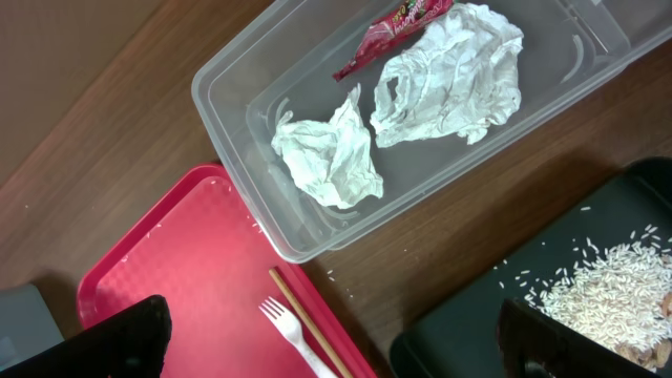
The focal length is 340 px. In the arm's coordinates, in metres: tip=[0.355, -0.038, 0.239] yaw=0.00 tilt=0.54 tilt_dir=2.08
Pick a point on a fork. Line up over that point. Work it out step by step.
Fork: at (280, 316)
Where the gripper would land: (405, 234)
Gap right in the image ~ -0.131 m
Gap up in the image ~ -0.092 m
Image right, in the arm's axes = (cos(yaw), sin(yaw)) = (cos(0.00), sin(0.00)) = (1.000, 0.000)
Image up, in the arm's axes = (-sin(yaw), cos(yaw)) = (0.000, 1.000)
Move = gap right * image right + gap up * image up = -0.131 * (1.000, 0.000) + (-0.092) * (0.000, 1.000) = (-0.131, -0.092) m
New position = tip + move = (0.355, -0.038) + (-0.131, -0.092) = (0.224, -0.130) m
Length of the move = sqrt((-0.131)**2 + (-0.092)**2) = 0.160 m
Lined up before moving (within 0.02 m)? 0.160 >= 0.02, so no
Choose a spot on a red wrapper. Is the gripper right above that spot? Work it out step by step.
Red wrapper: at (391, 29)
Where the gripper would land: (405, 234)
Gap right in the image ~ -0.010 m
Gap up in the image ~ 0.192 m
Image right, in the arm's axes = (cos(yaw), sin(yaw)) = (cos(0.00), sin(0.00)) = (1.000, 0.000)
Image up, in the arm's axes = (-sin(yaw), cos(yaw)) = (0.000, 1.000)
Move = gap right * image right + gap up * image up = -0.010 * (1.000, 0.000) + 0.192 * (0.000, 1.000) = (-0.010, 0.192) m
New position = tip + move = (0.355, -0.038) + (-0.010, 0.192) = (0.345, 0.154) m
Length of the move = sqrt((-0.010)**2 + 0.192**2) = 0.192 m
Lined up (within 0.02 m)? 0.192 >= 0.02, so no
